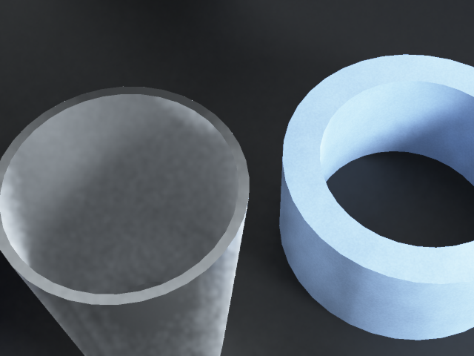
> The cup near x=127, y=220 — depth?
29.5 cm
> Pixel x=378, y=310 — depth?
30.1 cm
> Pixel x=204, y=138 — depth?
24.9 cm
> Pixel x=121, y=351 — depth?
24.7 cm
